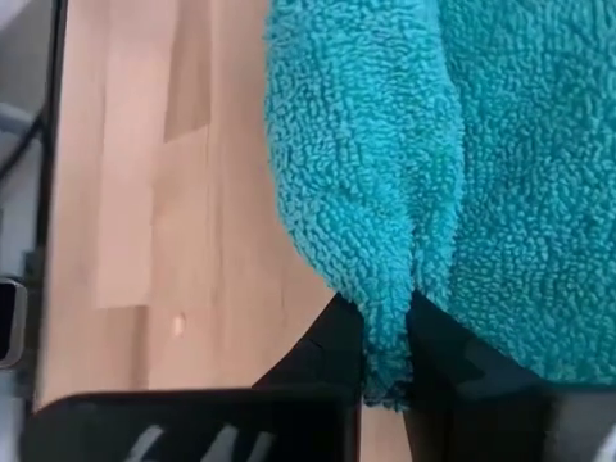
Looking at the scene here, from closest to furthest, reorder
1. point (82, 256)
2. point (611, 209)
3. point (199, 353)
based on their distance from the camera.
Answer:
point (611, 209)
point (199, 353)
point (82, 256)

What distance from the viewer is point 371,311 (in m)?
0.087

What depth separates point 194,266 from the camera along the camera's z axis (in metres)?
0.130

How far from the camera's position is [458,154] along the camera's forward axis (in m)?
0.104

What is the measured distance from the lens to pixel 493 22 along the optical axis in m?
0.103

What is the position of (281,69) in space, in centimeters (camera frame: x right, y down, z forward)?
(-0.7, -4.2, 10.9)

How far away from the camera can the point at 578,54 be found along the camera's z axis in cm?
9.2

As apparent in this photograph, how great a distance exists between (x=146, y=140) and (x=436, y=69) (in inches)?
3.95

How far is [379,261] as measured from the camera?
3.66 inches

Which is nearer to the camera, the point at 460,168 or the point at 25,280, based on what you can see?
the point at 460,168

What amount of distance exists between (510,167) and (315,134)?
0.049m

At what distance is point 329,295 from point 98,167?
0.115 metres

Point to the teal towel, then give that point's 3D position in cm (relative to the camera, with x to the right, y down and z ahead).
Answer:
(375, 275), at (1.5, 1.0, 9.2)

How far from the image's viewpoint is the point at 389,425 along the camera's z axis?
0.092 m

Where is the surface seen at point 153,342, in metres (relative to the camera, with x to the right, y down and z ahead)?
(-0.050, 0.036, 0.140)

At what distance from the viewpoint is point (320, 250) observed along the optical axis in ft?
0.316

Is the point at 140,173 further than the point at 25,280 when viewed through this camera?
No

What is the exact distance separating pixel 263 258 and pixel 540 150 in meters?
0.075
